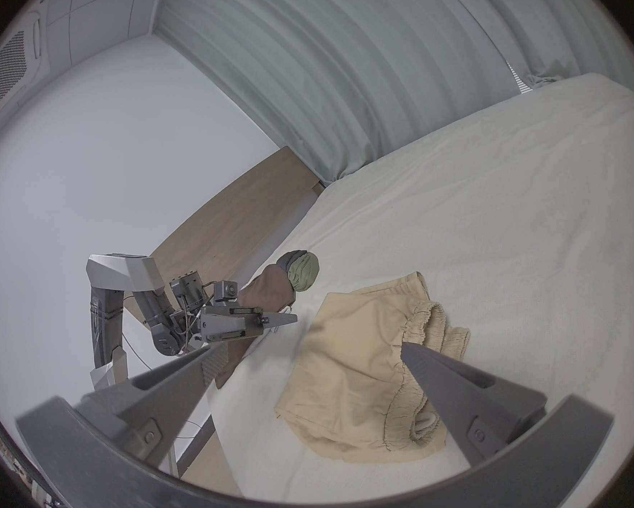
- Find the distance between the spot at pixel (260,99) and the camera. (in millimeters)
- ~1115 mm.
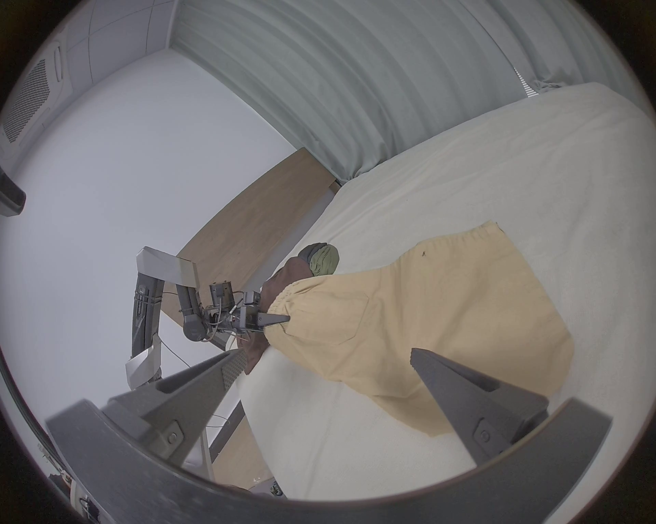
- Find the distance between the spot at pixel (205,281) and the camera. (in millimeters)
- ~835 mm.
